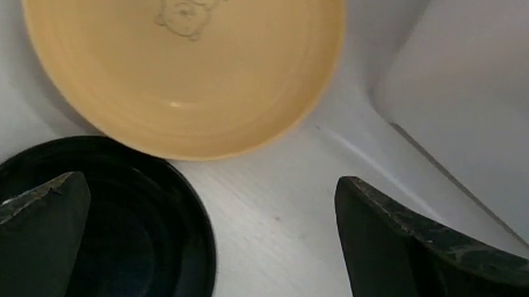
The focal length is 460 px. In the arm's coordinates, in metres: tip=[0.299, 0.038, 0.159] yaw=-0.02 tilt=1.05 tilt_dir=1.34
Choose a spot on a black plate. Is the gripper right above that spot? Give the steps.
Black plate: at (113, 281)
Spot straight below the gripper: (145, 187)
Offset right in the picture ≈ -0.016 m
Offset up in the picture ≈ -0.054 m
Picture right, in the arm's axes = (cos(yaw), sin(yaw)) = (cos(-0.02), sin(-0.02)) = (1.000, -0.020)
Picture up, in the arm's axes = (-sin(yaw), cos(yaw)) = (0.020, 1.000)
Move = offset right · picture right + offset up · picture up = -0.016 · (1.000, -0.020) + (-0.054) · (0.020, 1.000) = (-0.017, -0.054) m
New position = tip + move = (0.299, 0.038) + (-0.017, -0.054) = (0.282, -0.016) m
Length of the move = √((-0.017)² + (-0.054)²) = 0.057 m
Lined up (within 0.02 m)? 0.057 ≥ 0.02, so no
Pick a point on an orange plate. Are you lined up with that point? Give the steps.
Orange plate: at (182, 1)
Spot straight below the gripper: (145, 187)
Offset right in the picture ≈ 0.022 m
Offset up in the picture ≈ 0.119 m
Picture right, in the arm's axes = (cos(yaw), sin(yaw)) = (cos(-0.02), sin(-0.02)) = (1.000, -0.020)
Picture up, in the arm's axes = (-sin(yaw), cos(yaw)) = (0.020, 1.000)
Move = offset right · picture right + offset up · picture up = 0.022 · (1.000, -0.020) + 0.119 · (0.020, 1.000) = (0.024, 0.119) m
New position = tip + move = (0.299, 0.038) + (0.024, 0.119) = (0.323, 0.157) m
Length of the move = √(0.024² + 0.119²) = 0.121 m
Lined up (within 0.02 m)? 0.121 ≥ 0.02, so no
